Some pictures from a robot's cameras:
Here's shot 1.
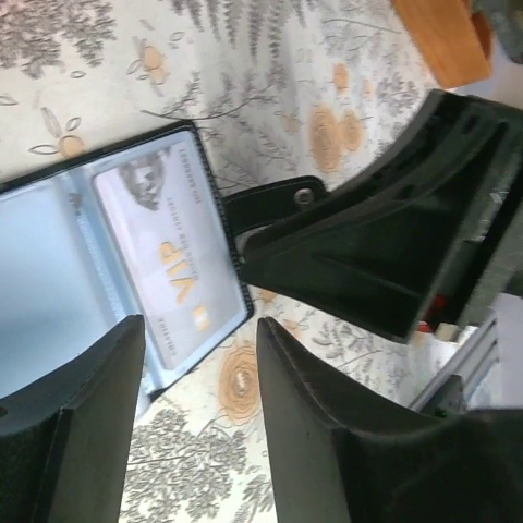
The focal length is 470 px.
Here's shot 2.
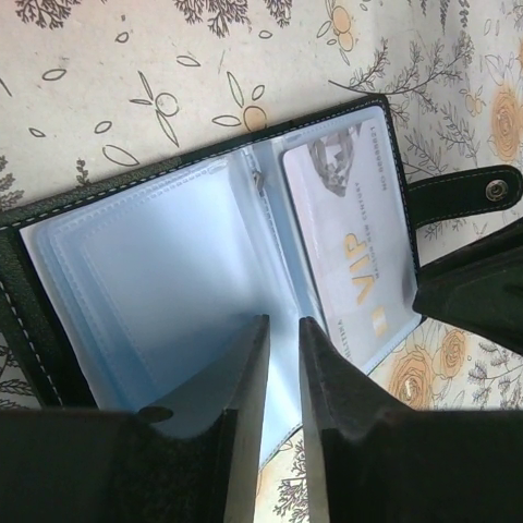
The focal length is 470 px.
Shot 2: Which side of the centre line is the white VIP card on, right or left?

Right.

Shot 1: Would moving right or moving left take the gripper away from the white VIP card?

Right.

